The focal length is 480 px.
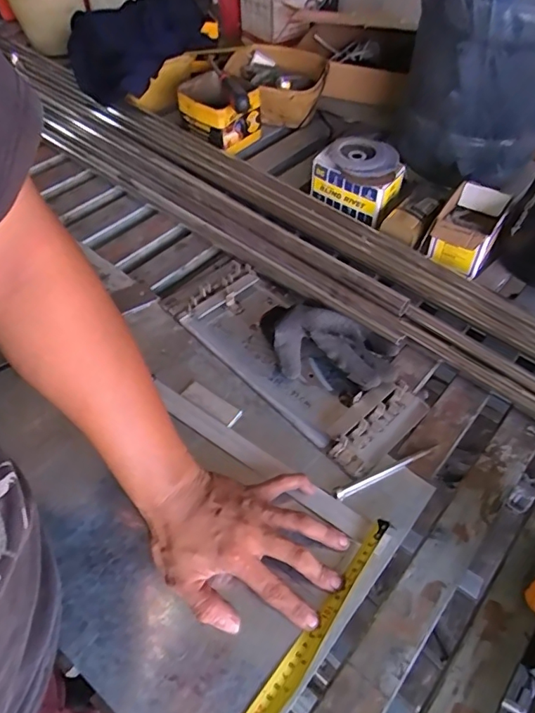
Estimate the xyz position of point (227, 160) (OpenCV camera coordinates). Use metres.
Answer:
(-0.066, -0.332, 0.840)

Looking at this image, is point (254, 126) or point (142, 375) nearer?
point (142, 375)

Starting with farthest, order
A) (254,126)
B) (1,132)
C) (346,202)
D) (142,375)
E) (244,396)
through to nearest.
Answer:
(254,126)
(346,202)
(244,396)
(142,375)
(1,132)

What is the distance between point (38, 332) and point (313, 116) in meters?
0.773

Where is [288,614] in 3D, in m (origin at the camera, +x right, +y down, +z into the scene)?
(0.019, 0.232, 0.424)

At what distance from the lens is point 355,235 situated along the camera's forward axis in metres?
0.714

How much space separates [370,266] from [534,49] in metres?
0.337

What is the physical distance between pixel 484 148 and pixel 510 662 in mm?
711

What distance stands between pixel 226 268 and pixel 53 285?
0.368 meters

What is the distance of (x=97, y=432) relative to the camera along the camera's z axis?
16.70 inches

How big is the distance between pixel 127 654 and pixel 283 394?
0.305 metres

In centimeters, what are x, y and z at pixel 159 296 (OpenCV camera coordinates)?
(-15.1, -8.4, 69.9)

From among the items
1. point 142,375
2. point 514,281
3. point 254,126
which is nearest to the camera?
point 142,375

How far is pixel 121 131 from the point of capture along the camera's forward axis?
2.953ft

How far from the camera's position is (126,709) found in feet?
1.310

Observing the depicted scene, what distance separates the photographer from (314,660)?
1.356 ft

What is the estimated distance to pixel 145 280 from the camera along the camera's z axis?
2.357 feet

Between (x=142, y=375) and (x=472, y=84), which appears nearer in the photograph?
(x=142, y=375)

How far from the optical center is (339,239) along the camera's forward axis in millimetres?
714

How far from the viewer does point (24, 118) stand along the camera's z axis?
0.335 m

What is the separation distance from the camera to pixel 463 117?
30.10 inches

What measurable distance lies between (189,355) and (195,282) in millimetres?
122

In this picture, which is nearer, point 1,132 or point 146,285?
point 1,132
